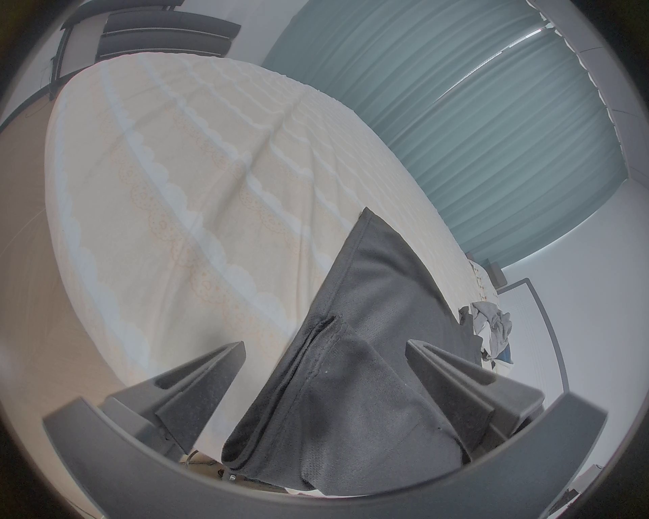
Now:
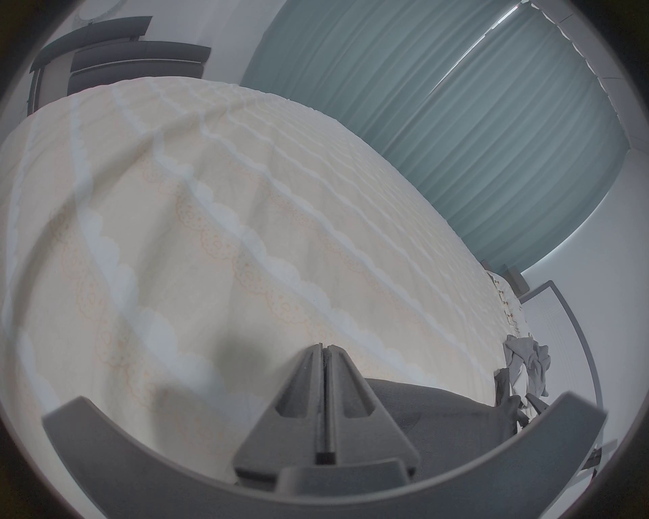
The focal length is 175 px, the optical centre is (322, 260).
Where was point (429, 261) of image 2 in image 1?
[414, 221]
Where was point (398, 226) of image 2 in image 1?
[395, 196]
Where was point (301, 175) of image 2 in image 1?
[345, 156]
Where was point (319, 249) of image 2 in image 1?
[359, 190]
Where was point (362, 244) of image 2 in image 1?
[376, 196]
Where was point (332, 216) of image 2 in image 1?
[362, 179]
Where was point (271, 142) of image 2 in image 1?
[326, 133]
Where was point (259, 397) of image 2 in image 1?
[349, 223]
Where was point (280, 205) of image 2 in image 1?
[342, 168]
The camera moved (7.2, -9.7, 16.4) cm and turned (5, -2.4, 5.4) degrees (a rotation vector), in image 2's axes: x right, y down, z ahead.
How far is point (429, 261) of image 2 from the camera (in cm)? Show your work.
In image 1: (414, 221)
Lens distortion: too large to triangulate
Depth ~ 28.9 cm
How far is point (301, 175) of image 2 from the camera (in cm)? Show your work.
In image 1: (345, 156)
Lens distortion: too large to triangulate
Depth ~ 20.5 cm
